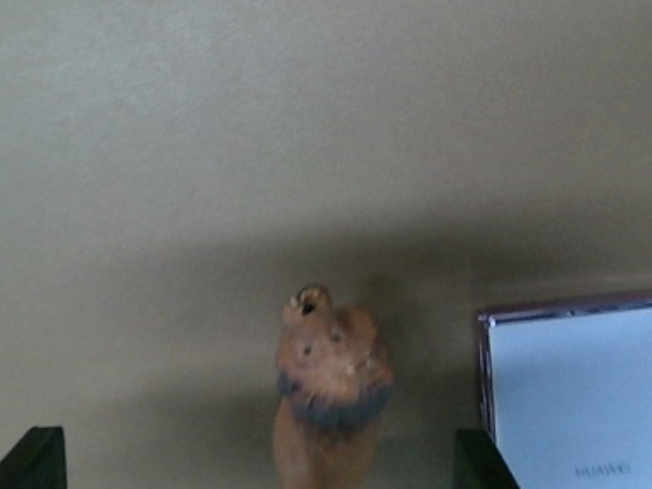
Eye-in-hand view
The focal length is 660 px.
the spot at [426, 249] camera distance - 237 mm
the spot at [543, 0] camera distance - 225 mm
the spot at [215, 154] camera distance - 228 mm
